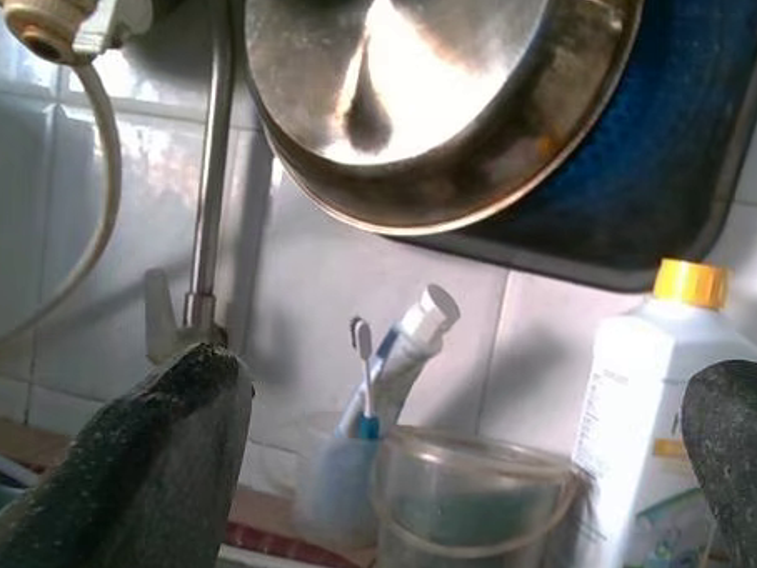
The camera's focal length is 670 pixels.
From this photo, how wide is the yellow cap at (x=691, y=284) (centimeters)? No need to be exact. 2 cm.
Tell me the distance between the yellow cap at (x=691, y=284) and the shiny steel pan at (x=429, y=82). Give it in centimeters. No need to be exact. 19 cm.
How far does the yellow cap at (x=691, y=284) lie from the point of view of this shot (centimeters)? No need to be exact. 37 cm.
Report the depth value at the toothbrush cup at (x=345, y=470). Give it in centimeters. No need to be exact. 44 cm.
